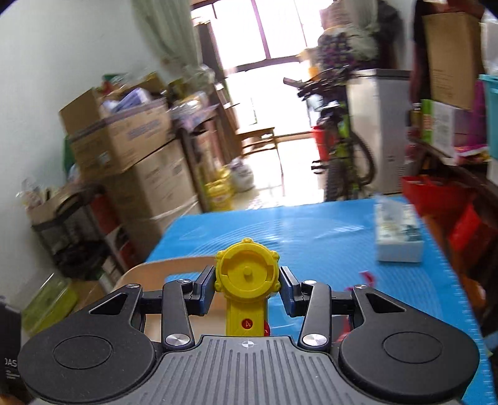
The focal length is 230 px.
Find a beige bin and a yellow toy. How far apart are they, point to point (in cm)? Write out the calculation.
Beige bin: pixel (151, 274), depth: about 35.3 cm
Yellow toy: pixel (248, 270), depth: about 12.2 cm
Difference across the image: about 17.2 cm
Depth difference = 35.3 - 12.2 = 23.1 cm
Distance = sqrt(difference across the image^2 + depth difference^2) = sqrt(17.2^2 + 23.1^2) = 28.8 cm
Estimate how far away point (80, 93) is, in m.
1.152
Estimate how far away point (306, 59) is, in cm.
215.5
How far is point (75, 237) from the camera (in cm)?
101.2
